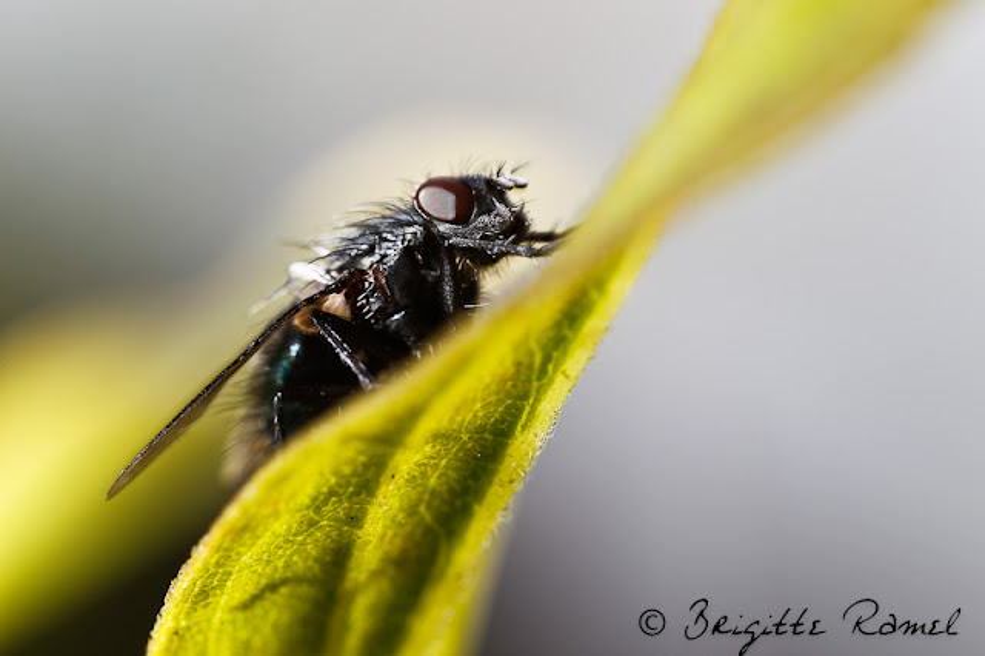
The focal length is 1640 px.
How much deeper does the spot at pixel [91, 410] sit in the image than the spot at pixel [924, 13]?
2.2 centimetres.

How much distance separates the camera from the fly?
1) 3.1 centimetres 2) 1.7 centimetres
1) 3.1 centimetres

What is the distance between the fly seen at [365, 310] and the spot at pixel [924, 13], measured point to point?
1.4 centimetres.

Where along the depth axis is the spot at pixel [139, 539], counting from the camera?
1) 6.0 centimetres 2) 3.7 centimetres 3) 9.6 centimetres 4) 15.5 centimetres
2) 3.7 centimetres

